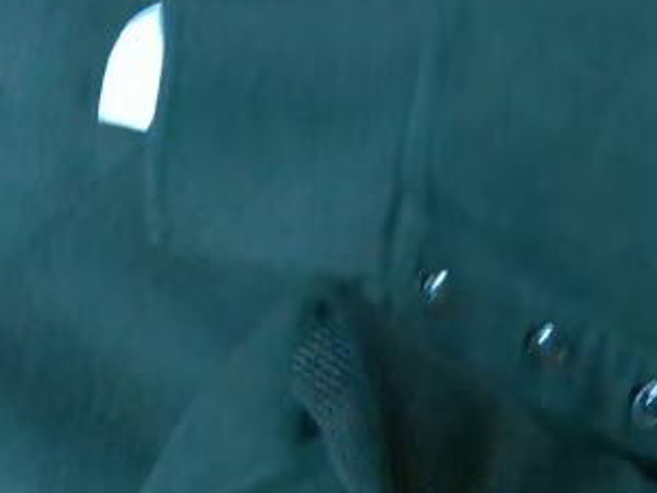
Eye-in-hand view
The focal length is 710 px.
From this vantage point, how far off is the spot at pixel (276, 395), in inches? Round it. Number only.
6
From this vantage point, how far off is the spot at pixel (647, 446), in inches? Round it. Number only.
7
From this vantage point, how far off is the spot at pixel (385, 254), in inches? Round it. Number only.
7
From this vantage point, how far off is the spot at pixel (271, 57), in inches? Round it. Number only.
7
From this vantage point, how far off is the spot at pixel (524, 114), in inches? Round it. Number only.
7
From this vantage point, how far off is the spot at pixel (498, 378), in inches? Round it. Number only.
7
